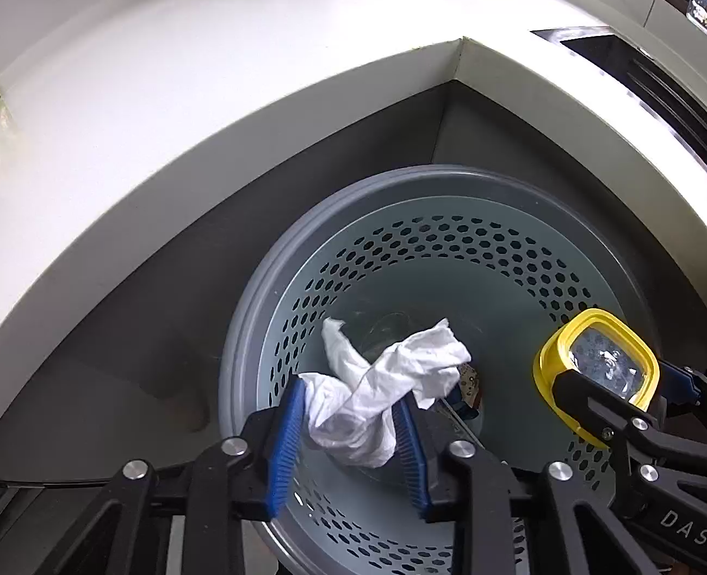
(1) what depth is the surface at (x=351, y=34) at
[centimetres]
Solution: 15.3 cm
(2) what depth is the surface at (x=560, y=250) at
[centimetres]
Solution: 20.3 cm
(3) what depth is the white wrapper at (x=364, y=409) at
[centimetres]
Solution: 11.2 cm
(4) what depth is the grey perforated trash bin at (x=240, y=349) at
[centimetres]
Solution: 14.5 cm
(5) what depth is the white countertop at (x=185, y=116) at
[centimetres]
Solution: 11.7 cm
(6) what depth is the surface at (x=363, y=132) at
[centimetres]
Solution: 18.1 cm
